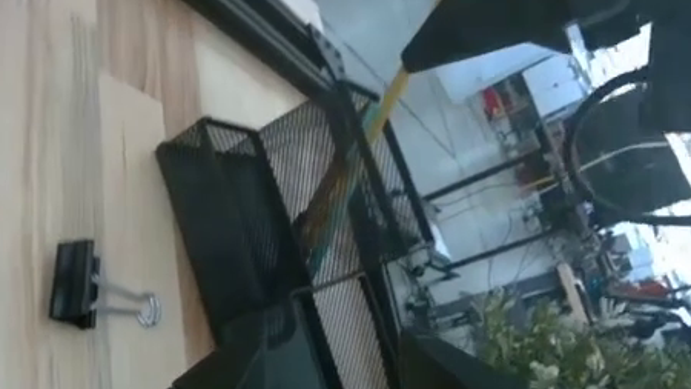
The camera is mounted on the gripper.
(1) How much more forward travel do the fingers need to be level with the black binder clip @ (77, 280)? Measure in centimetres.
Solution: Around 8.8cm.
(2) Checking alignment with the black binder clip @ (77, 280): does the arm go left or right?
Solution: Left.
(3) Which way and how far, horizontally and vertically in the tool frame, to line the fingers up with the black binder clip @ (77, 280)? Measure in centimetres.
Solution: 9.5cm to the left and 2.3cm down.
